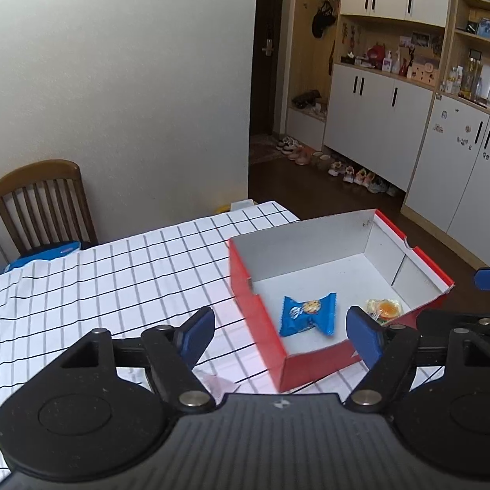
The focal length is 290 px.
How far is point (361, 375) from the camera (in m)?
0.380
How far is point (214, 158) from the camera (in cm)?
130.2
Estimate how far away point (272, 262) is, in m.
0.494
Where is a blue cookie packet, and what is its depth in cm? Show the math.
Pixel: (300, 317)
Endpoints: (281, 315), (334, 314)
Size in the image = √((334 - 281)² + (315 - 314)²) = 53 px
Physical size ≈ 8.0 cm
Distance from the camera = focal length × physical size / size in the image = 290 × 8.0 / 53 = 43.8 cm
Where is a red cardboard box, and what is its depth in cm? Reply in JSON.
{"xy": [357, 255], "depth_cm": 58.1}
